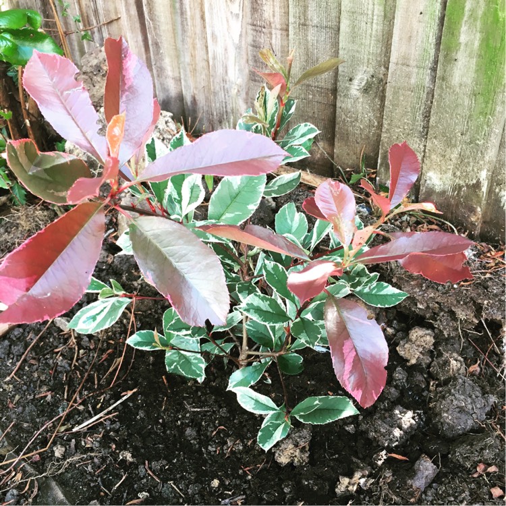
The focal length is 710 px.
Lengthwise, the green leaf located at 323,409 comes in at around 57 millimetres.
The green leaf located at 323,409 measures 25 millimetres across.
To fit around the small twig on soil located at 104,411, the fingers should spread 4 millimetres.
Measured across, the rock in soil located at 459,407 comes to 54 millimetres.
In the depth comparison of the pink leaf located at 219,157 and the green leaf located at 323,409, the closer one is the pink leaf.
